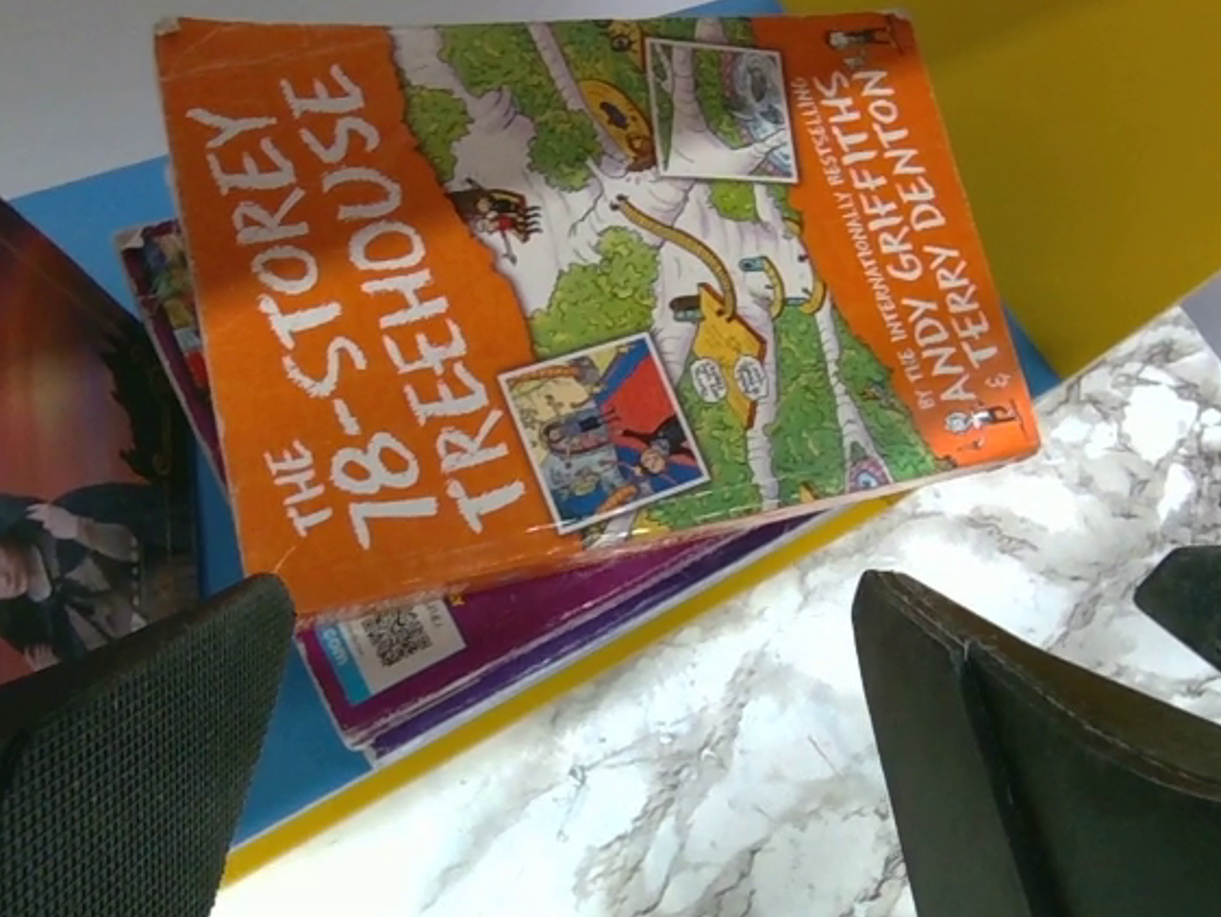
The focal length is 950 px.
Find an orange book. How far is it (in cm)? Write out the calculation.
Location: (605, 322)
Edge pixels: (545, 24), (648, 542)
Apparent size = sqrt((648 - 545)^2 + (542 - 24)^2) = 528 px
Real size ≈ 13.1 cm
Depth = focal length * real size / apparent size = 950 * 13.1 / 528 = 23.6 cm
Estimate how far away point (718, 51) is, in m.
0.247
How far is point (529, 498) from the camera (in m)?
0.205
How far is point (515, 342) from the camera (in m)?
0.213
